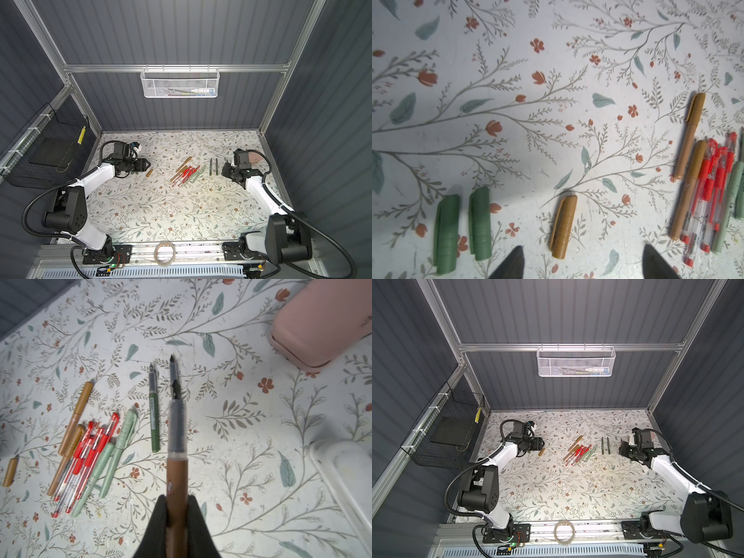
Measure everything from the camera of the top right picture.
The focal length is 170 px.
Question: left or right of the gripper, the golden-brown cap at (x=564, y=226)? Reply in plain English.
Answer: Should be left.

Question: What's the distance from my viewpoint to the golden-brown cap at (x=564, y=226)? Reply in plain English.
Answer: The golden-brown cap at (x=564, y=226) sits about 17.0 cm away.

